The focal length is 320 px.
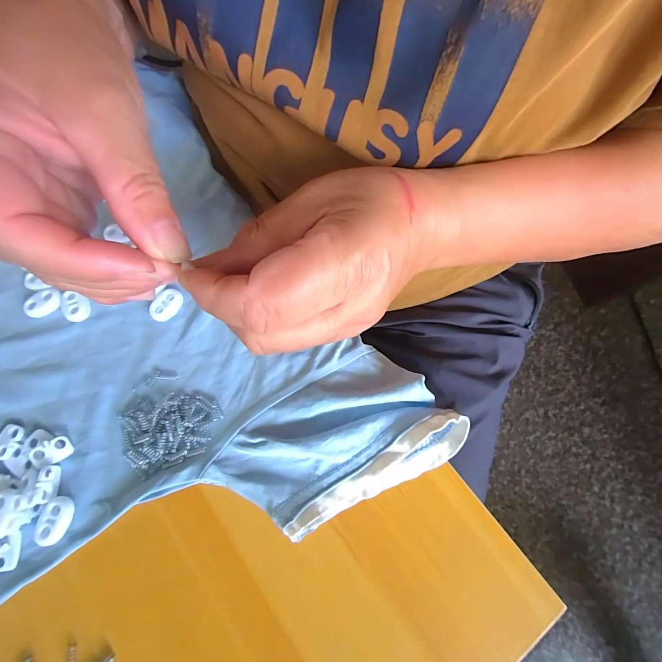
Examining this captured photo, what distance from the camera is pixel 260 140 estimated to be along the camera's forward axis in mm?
191

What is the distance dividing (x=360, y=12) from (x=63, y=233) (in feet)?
0.45

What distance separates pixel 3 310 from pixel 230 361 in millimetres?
153

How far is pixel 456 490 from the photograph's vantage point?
7.02 inches

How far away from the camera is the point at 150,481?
175 millimetres

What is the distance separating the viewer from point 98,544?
0.17 m

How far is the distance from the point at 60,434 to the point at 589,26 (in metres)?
0.30

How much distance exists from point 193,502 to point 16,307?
170mm

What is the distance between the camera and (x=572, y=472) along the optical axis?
27.25 inches

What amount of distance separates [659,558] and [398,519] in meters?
0.85

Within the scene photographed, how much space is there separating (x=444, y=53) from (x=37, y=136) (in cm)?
14.9

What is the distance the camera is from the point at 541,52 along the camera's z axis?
118 millimetres

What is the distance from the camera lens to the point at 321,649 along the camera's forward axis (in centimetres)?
15.8

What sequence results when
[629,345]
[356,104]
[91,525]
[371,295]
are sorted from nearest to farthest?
[371,295], [356,104], [91,525], [629,345]

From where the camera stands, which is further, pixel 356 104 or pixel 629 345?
pixel 629 345

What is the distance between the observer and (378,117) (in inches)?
5.80

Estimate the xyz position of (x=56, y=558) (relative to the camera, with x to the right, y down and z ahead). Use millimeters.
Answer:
(-141, 117, 166)

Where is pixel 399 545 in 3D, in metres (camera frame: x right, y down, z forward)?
(0.037, 0.115, 0.172)

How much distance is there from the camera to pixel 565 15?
11.0 cm

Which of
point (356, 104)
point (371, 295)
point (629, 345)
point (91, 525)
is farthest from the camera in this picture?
point (629, 345)

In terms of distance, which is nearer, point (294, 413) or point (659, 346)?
point (294, 413)

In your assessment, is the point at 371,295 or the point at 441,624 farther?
the point at 441,624

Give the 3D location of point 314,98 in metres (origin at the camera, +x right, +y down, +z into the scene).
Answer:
(-0.008, -0.109, 0.151)
